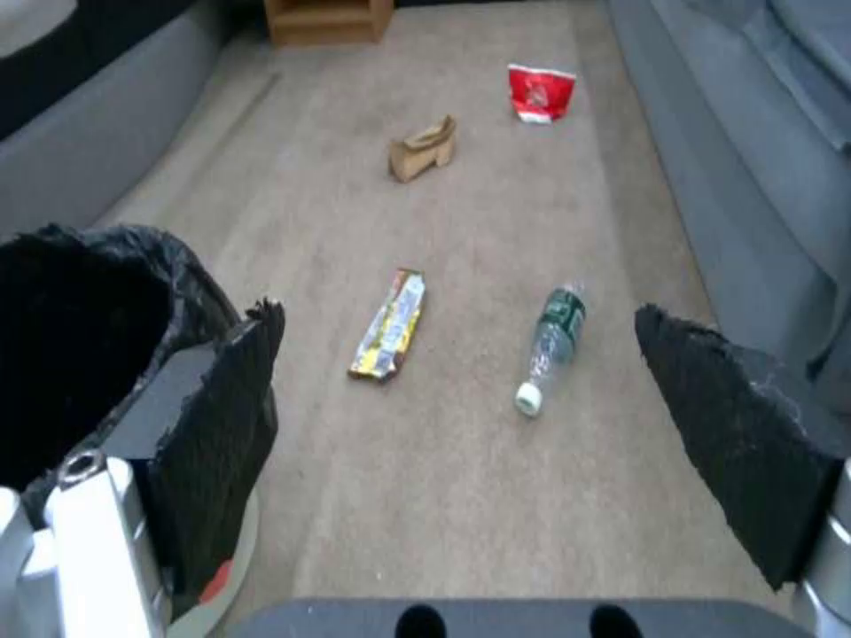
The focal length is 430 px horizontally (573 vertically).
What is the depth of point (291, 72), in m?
1.414
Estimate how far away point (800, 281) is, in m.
0.465
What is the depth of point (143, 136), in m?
1.065
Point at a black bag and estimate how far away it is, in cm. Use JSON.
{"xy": [113, 308], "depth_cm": 44.1}
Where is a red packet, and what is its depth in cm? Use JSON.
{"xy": [542, 91], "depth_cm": 105.7}
